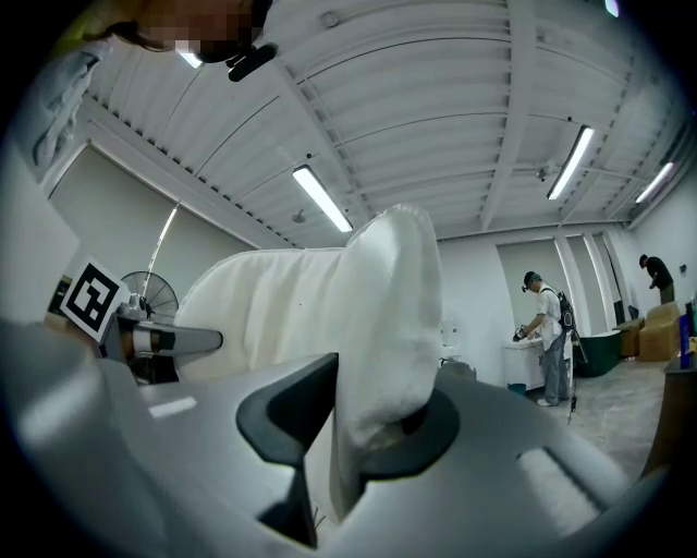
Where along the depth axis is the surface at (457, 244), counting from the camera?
2.65 meters.
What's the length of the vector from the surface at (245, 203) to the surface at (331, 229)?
1.54 meters.
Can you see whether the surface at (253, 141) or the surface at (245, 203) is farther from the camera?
The surface at (245, 203).
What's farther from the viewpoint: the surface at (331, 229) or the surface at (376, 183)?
The surface at (331, 229).
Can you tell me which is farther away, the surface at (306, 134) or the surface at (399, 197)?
The surface at (399, 197).
